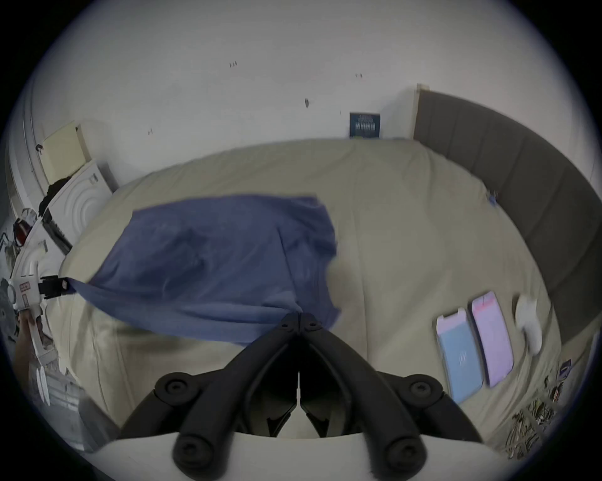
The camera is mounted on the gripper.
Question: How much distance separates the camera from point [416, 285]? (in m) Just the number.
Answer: 0.239

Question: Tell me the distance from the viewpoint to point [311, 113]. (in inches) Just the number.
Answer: 30.4

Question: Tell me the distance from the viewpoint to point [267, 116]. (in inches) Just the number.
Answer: 30.5

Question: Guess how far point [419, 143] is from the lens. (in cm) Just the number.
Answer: 64.8

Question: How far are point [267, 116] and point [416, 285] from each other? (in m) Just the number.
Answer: 0.968

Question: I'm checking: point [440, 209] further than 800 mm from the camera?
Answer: no

